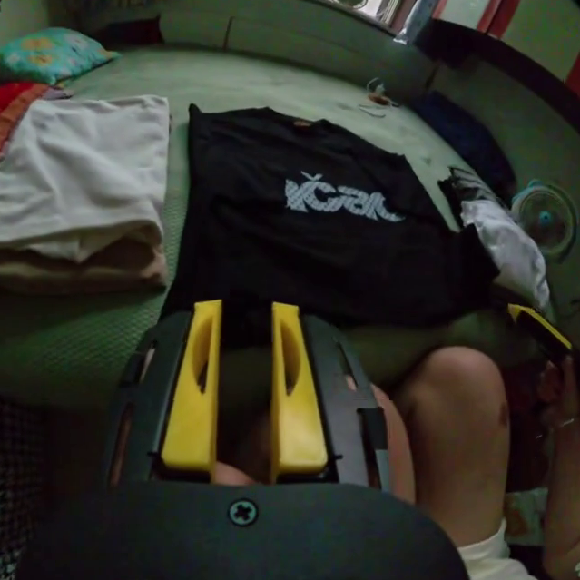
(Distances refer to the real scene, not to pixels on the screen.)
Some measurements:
the spot at pixel (204, 280) / the spot at pixel (339, 104) distance: 47.0 inches
the spot at pixel (437, 153) / the spot at pixel (156, 264) distance: 57.7 inches
the spot at pixel (453, 158) / the spot at pixel (99, 139) distance: 67.9 inches
farther object (the spot at pixel (453, 158) | the spot at pixel (204, 280)): the spot at pixel (453, 158)
farther from lens, the spot at pixel (99, 139) or the spot at pixel (437, 153): the spot at pixel (437, 153)
greater camera distance (the spot at pixel (156, 264), the spot at pixel (339, 104)): the spot at pixel (339, 104)
estimated depth of the spot at pixel (218, 234): 16.0 inches
